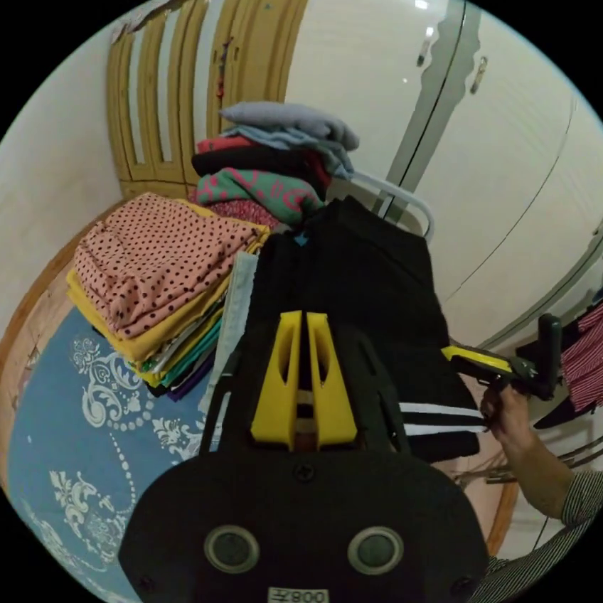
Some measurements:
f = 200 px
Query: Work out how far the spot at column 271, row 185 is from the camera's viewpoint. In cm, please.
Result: Its depth is about 61.2 centimetres.
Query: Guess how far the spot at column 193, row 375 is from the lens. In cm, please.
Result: I'd say 41.5 centimetres.
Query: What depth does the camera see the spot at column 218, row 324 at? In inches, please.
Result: Somewhere near 15.6 inches.
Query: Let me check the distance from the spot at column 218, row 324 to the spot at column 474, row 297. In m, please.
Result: Around 1.591 metres, point to point.
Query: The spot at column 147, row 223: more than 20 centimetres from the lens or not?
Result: yes
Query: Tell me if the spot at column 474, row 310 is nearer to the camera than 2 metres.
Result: yes
